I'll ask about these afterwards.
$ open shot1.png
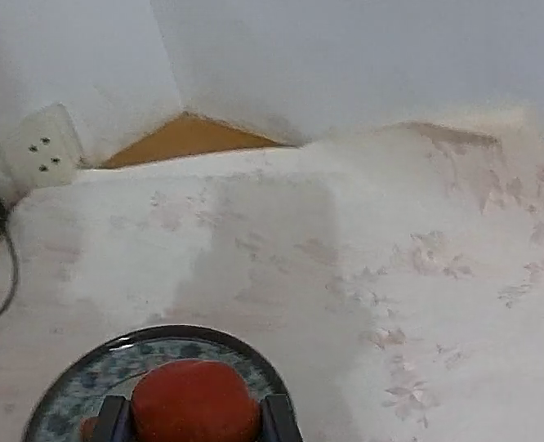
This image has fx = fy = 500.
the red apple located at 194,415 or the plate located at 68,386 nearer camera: red apple
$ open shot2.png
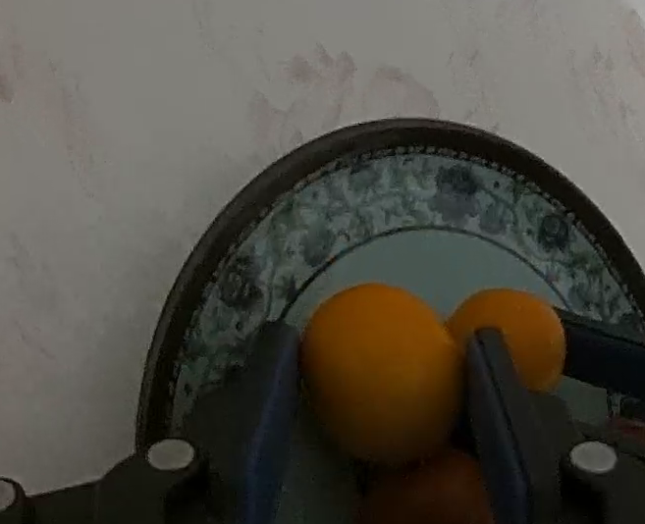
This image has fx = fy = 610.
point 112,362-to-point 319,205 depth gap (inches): 0.9
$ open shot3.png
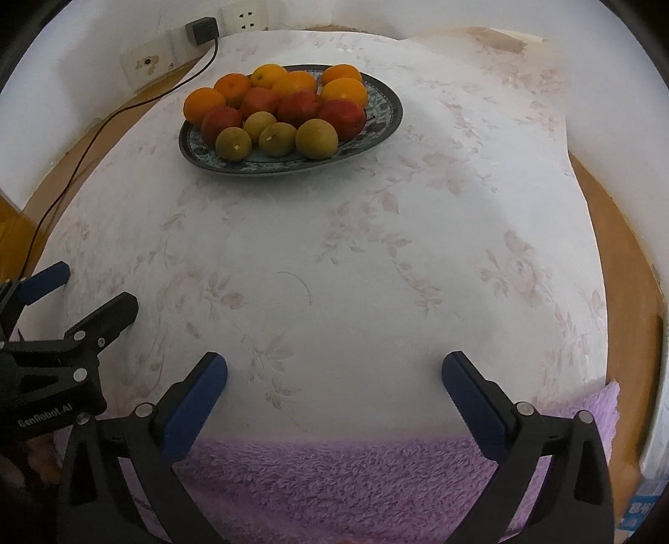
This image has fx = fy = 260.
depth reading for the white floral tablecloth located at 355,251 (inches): 5.3
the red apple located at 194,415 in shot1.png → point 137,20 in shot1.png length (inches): 21.1
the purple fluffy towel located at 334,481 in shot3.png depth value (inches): 3.3
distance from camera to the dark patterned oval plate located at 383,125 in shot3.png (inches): 6.2
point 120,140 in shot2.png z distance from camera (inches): 5.5
